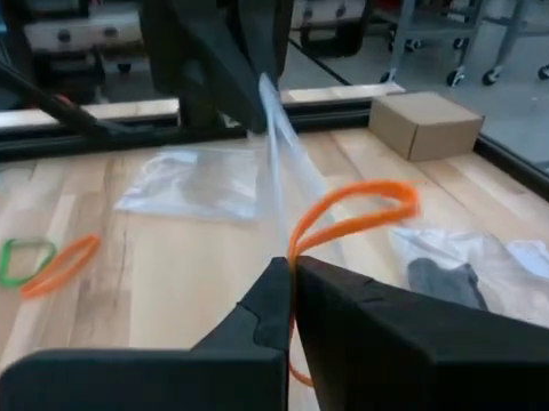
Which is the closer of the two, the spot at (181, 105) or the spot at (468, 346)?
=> spot at (468, 346)
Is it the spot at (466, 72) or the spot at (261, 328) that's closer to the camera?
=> spot at (261, 328)
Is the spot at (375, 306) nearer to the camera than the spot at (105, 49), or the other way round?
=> spot at (375, 306)
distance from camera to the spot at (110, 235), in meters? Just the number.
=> 0.358
